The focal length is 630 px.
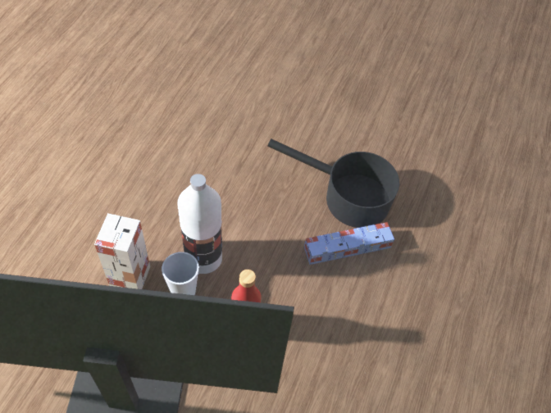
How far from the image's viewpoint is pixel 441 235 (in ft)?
5.114

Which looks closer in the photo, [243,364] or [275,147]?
[243,364]

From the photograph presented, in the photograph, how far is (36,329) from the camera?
40.19 inches

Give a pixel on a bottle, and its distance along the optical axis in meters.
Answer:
[202,224], 1.280 meters

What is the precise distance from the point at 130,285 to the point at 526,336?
90.0cm

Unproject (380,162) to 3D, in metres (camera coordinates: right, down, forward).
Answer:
(0.265, -0.110, 1.576)

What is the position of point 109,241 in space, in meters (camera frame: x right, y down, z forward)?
(-0.332, 0.070, 1.264)

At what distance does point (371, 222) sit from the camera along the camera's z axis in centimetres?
154.0

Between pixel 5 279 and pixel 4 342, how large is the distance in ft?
0.873

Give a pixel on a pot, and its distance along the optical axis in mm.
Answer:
(354,185), 1623 mm

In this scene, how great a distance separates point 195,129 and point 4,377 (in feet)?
2.517

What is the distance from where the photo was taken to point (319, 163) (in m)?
1.533

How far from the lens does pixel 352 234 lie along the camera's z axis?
149.5cm

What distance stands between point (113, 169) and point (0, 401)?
0.607 meters

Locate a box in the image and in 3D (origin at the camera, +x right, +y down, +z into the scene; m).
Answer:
(348,242), at (0.173, 0.086, 1.481)

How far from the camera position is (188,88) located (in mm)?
1781

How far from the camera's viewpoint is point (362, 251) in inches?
59.33

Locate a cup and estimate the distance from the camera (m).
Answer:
[180,273], 1.420 m

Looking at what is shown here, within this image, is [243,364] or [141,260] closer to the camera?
[243,364]

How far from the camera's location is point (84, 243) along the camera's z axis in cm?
148.7
